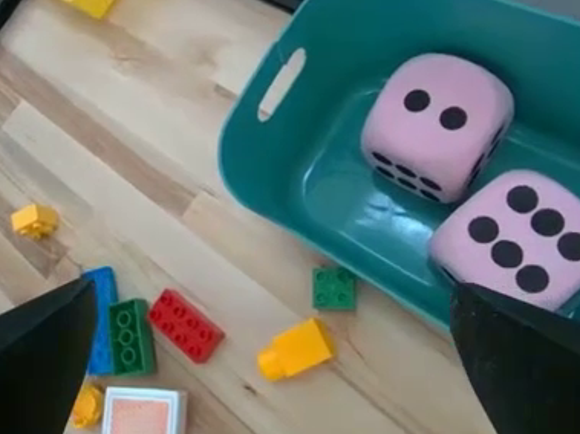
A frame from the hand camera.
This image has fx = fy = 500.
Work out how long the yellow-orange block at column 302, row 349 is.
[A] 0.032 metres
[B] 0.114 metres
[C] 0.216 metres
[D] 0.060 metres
D
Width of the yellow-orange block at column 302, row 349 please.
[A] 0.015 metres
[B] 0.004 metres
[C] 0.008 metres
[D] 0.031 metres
D
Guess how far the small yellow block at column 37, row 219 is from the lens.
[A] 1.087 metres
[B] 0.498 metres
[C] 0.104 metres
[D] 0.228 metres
B
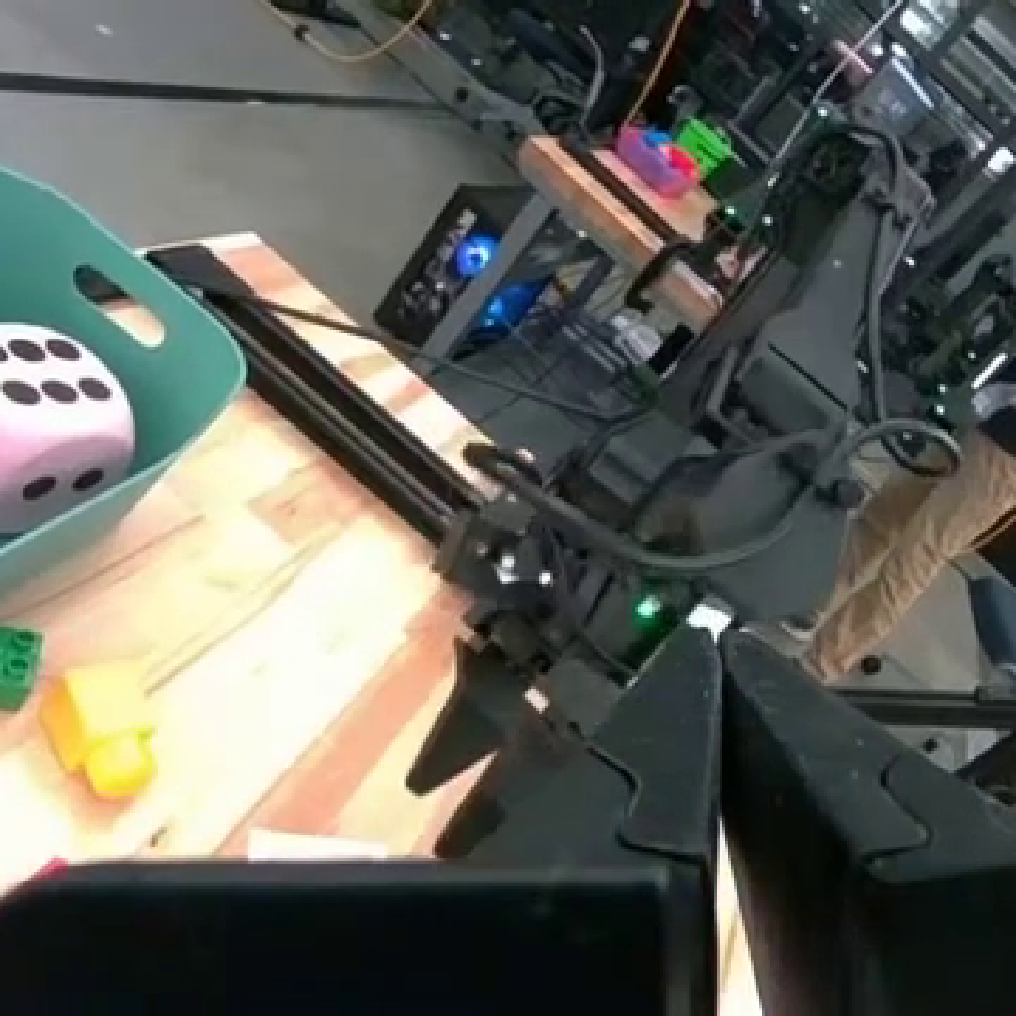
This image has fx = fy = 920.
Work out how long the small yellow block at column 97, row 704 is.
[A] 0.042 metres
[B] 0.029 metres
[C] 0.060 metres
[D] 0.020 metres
C
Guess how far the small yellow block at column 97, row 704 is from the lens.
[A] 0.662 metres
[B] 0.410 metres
B
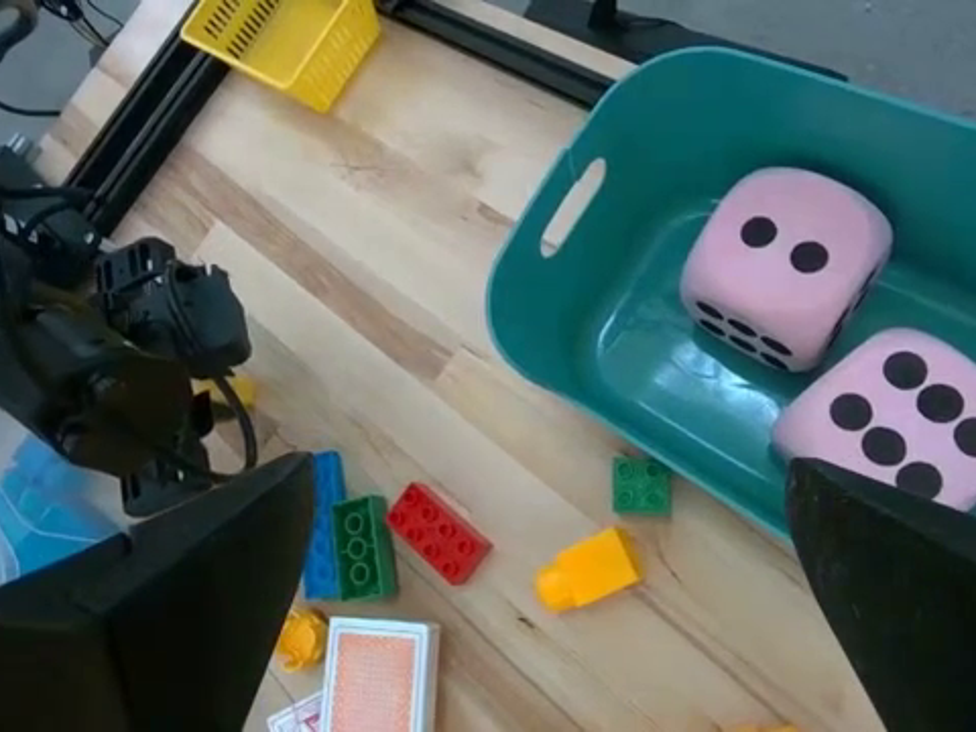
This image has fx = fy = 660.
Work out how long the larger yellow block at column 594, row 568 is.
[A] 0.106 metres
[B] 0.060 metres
B
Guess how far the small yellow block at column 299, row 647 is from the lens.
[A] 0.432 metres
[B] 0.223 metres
A
